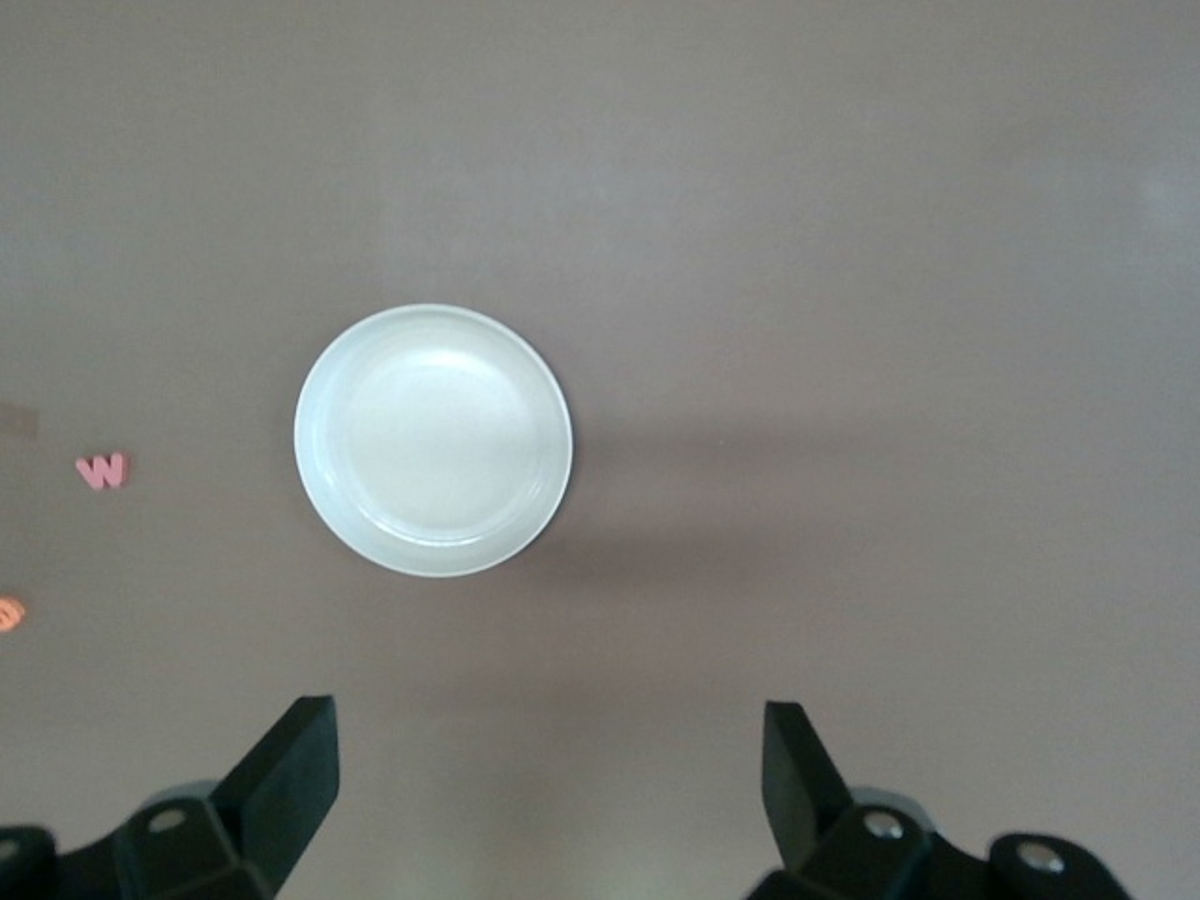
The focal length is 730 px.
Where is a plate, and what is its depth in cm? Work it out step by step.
Position in the image: (432, 417)
Opposite edges: (295, 440), (570, 440)
Size in the image = 570 - 295 = 275 px
Real size ≈ 19.7 cm
Depth = focal length · real size / size in the image = 730 · 19.7 / 275 = 52.3 cm
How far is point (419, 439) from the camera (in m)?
0.536
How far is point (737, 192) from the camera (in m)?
0.506
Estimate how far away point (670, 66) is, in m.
0.490
